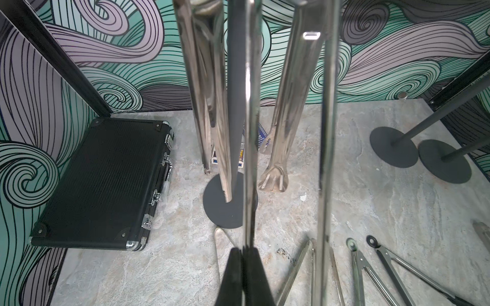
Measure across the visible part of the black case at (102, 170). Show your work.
Actual size ≈ 31.4 cm
Edges: (98, 248), (106, 118)
Apparent size = sqrt((106 - 98)^2 + (248 - 118)^2) = 130 px
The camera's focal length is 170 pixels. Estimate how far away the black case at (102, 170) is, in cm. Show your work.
Depth = focal length * actual size / apparent size = 170 * 31.4 / 130 = 41.1 cm
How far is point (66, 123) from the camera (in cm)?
44.1
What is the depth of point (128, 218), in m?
0.366
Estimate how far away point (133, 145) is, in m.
0.446
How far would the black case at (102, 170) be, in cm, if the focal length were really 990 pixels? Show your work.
Depth = focal length * actual size / apparent size = 990 * 31.4 / 130 = 239.1 cm
